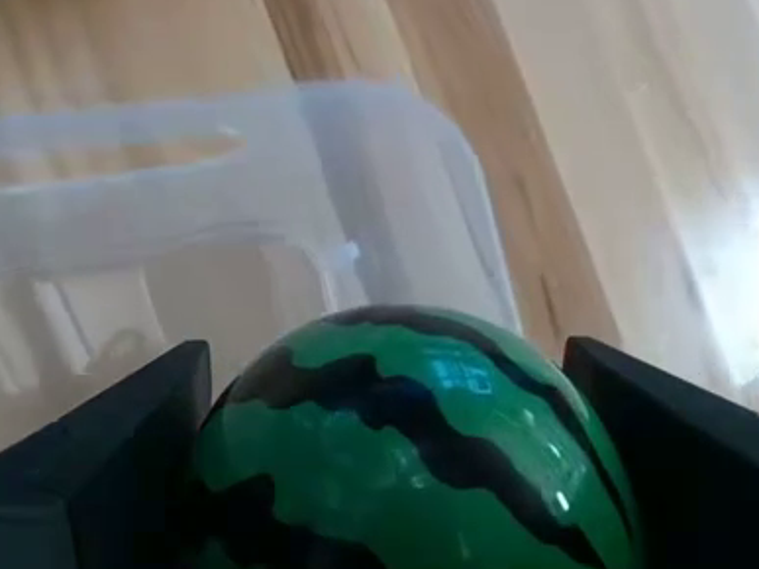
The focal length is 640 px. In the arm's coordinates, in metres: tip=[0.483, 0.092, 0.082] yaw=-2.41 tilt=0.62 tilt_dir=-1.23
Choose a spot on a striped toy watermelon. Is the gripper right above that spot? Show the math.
Striped toy watermelon: at (410, 444)
Going straight down, the gripper lands at: (394, 369)
Error right in the picture ≈ -0.014 m, ignoring height (the point only appears right of the landing spot because of the viewpoint)
Error up in the picture ≈ -0.009 m
Picture right, in the arm's axes = (cos(yaw), sin(yaw)) = (cos(-2.41), sin(-2.41)) = (-0.744, -0.668)
Picture up, in the arm's axes = (-sin(yaw), cos(yaw)) = (0.668, -0.744)
Move = error right * picture right + error up * picture up = -0.014 * (-0.744, -0.668) + (-0.009) * (0.668, -0.744) = (0.004, 0.016) m
Goal = tip + move = (0.483, 0.092) + (0.004, 0.016) = (0.487, 0.108) m
Length of the move = sqrt(0.004^2 + 0.016^2) = 0.016 m
Lined up (within 0.02 m)? 0.016 < 0.02, so yes
